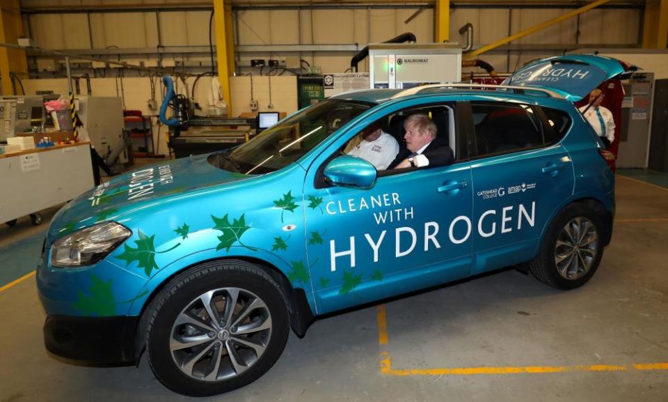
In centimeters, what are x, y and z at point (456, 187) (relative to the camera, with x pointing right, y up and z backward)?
(76, 8, -288)

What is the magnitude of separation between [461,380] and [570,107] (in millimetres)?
2229

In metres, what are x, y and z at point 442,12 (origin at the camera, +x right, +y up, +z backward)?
(3.00, 5.23, -12.91)

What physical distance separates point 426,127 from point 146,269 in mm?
1935

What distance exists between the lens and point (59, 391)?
101 inches

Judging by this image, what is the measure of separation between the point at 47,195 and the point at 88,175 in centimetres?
101

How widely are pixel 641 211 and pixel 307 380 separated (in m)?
5.65

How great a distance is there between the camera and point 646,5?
45.6ft

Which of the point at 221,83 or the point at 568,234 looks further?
the point at 221,83

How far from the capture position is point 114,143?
11.0m

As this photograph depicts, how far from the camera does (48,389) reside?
2594mm

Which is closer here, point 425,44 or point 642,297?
point 642,297

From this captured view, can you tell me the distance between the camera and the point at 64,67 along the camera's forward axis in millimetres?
14383

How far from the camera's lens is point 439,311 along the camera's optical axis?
11.2 feet

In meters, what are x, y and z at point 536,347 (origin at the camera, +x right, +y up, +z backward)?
(1.25, -0.91, -2.89)

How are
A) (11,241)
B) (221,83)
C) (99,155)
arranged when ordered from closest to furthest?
1. (11,241)
2. (99,155)
3. (221,83)

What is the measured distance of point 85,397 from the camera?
252 centimetres

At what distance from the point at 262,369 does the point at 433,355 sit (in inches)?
40.7

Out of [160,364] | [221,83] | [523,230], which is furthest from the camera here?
[221,83]

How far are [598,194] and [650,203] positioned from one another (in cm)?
408

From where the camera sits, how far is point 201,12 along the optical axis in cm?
1415

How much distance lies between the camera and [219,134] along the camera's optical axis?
8.23 m

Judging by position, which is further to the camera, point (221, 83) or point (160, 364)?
point (221, 83)
